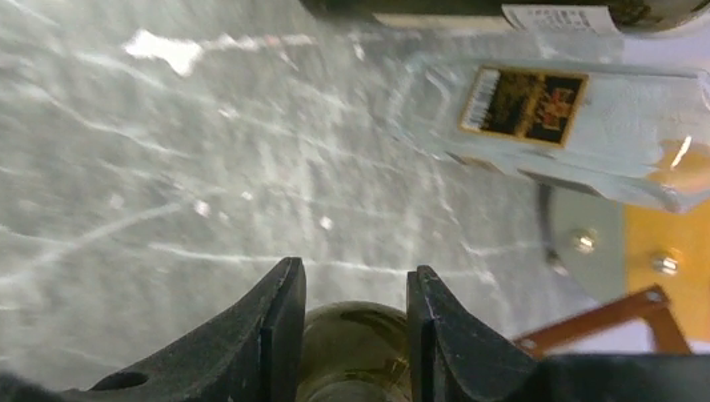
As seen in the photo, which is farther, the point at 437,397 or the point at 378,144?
the point at 378,144

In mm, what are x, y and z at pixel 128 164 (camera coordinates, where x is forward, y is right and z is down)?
(280, -107, -17)

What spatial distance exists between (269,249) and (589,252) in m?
0.353

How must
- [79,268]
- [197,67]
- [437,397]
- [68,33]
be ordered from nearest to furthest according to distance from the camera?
[437,397] → [68,33] → [79,268] → [197,67]

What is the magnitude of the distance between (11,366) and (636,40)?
2.244ft

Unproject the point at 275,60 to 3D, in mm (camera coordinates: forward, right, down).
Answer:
(327, -44, -79)

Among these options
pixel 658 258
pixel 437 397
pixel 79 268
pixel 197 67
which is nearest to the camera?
pixel 437 397

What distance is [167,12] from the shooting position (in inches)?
10.88

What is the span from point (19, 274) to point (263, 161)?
0.134 metres

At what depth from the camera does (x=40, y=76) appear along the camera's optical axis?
24.4cm

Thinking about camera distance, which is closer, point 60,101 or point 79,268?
point 60,101

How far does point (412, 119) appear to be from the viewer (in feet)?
1.336

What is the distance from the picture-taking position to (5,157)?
0.242 m

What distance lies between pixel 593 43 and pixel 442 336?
1.993ft

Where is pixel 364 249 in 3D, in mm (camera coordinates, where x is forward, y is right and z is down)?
(417, 7, 35)

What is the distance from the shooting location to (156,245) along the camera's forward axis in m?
0.299

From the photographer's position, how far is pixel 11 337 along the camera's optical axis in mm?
258

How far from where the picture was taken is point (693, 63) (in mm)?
631

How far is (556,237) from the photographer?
594 mm

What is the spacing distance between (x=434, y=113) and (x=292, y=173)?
105 mm

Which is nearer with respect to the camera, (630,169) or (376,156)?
(630,169)

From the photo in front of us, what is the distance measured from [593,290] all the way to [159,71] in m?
0.499

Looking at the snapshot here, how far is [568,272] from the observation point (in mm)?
655
